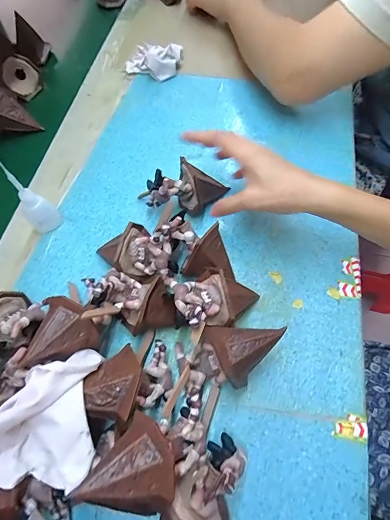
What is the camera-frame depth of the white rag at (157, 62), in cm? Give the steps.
Edge pixels: (125, 62), (181, 62)
Physical size across the line of sight ≈ 9.6 cm
Size in pixels = 181 - 125 = 56 px
Focal length ≈ 320 px
Depth = focal length * physical size / size in pixels = 320 * 9.6 / 56 = 54.9 cm
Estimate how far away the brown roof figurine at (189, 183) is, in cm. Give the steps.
Edge pixels: (156, 169), (209, 205)
Physical size across the line of sight ≈ 8.0 cm
Size in pixels = sqrt((209 - 156)^2 + (205 - 169)^2) = 64 px
Depth = focal length * physical size / size in pixels = 320 * 8.0 / 64 = 40.0 cm
